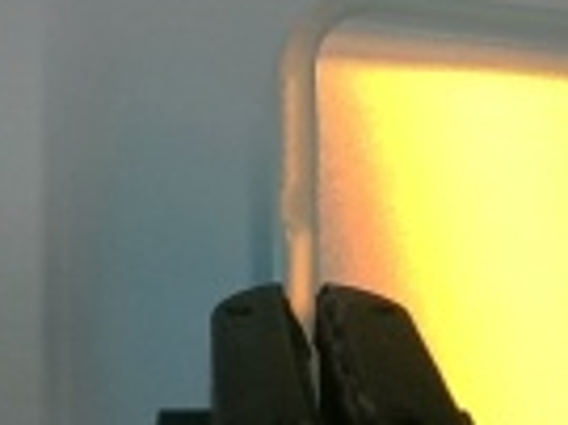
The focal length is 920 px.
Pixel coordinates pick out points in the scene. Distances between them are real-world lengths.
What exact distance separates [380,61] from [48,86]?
0.067 meters

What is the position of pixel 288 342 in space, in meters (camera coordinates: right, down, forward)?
(0.000, 0.013, 0.088)

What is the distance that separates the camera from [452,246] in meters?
0.106

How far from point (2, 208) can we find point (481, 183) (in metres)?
0.074

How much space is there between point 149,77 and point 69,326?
0.045 meters

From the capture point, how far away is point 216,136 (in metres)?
0.159

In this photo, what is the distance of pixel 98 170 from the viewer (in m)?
0.149

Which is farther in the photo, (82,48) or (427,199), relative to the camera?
(82,48)

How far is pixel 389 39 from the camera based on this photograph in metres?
0.104

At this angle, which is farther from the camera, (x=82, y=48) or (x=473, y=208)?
(x=82, y=48)

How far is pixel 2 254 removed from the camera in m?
0.138

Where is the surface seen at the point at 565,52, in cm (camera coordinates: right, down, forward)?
(3.3, -1.9, 11.3)

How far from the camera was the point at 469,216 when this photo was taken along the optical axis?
4.24 inches

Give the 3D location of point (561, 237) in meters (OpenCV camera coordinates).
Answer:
(0.033, 0.003, 0.111)

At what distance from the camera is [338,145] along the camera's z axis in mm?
103

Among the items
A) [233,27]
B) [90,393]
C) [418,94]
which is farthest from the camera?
[233,27]

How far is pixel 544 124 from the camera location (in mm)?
112

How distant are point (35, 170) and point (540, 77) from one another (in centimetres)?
7.7

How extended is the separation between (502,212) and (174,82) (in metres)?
0.070

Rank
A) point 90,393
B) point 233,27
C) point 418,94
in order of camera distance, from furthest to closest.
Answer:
point 233,27
point 90,393
point 418,94

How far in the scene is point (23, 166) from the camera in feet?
0.472

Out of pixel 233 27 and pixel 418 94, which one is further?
pixel 233 27
